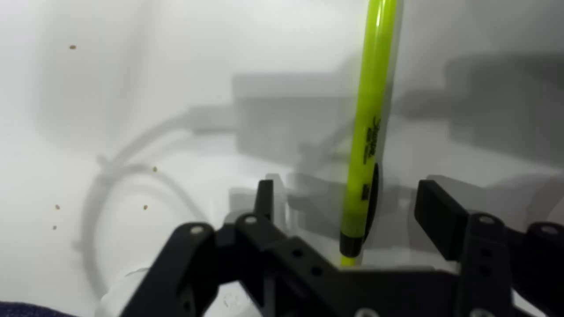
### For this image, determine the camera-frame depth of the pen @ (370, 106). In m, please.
Around 0.146m

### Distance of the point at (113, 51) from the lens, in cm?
Around 15.6cm

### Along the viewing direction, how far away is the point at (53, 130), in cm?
Around 17.1cm

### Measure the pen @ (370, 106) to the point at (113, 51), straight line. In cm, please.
Around 12.5cm

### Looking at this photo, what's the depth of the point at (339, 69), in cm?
Around 15.1cm

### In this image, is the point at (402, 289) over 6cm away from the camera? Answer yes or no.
Yes

